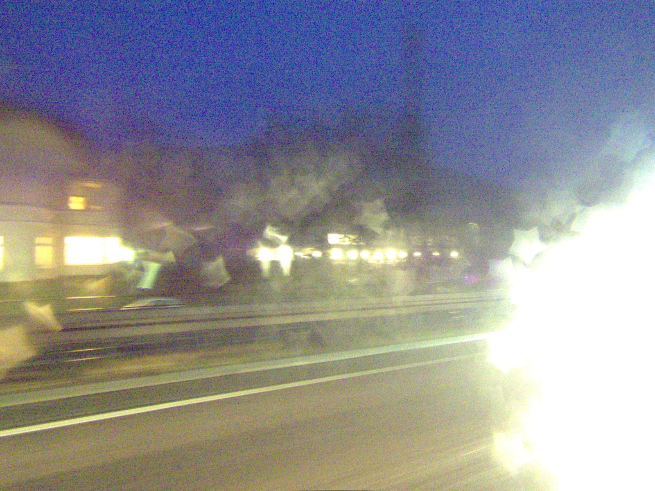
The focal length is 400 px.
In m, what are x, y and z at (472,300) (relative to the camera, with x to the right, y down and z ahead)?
(2.86, 1.04, 7.83)

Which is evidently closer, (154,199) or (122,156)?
(122,156)

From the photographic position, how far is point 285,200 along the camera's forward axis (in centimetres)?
3366

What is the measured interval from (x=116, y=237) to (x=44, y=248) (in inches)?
377

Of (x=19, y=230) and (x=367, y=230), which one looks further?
(x=367, y=230)

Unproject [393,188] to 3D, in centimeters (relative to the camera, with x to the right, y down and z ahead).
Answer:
(556, -457, 3358)

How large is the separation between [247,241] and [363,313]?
26.8 m

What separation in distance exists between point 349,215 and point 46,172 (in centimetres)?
2429

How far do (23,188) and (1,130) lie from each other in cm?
353

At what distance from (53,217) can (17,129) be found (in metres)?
7.12

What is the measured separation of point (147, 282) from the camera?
2773 cm

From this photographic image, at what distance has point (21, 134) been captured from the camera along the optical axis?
25.9 meters

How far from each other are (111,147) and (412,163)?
82.9ft

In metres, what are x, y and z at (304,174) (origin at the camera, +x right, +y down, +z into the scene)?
(-1.95, -6.06, 35.71)

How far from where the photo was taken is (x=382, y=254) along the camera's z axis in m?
44.7

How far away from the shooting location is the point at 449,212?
65485 mm

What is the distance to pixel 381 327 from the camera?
7151 millimetres

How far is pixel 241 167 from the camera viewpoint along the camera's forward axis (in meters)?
33.7

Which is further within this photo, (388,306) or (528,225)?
(528,225)

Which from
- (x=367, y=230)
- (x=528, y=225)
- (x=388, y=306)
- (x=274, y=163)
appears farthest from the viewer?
(x=528, y=225)

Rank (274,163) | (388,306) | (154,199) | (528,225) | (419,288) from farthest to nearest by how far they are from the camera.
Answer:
(528,225) → (274,163) → (154,199) → (419,288) → (388,306)

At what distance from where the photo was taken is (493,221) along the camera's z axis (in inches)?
2712

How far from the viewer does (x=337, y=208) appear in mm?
39094
